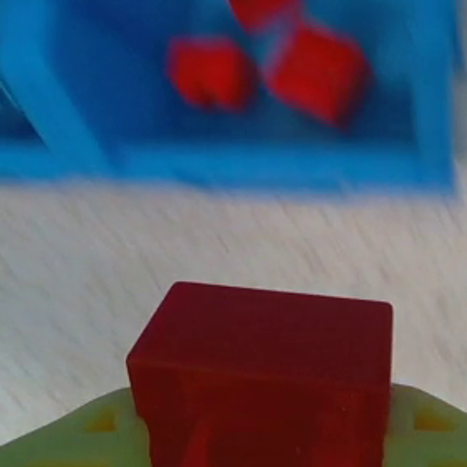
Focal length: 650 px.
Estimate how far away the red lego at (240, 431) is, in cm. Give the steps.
True span ~ 2.8 cm
Opposite edges: (149, 429), (383, 435)
Span in pixels = sqrt((383 - 149)**2 + (435 - 429)**2) = 234 px
Depth = focal length * true span / span in pixels = 650 * 2.8 / 234 = 7.8 cm
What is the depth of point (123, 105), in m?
0.28
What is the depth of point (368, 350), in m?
0.08
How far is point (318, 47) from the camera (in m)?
0.27
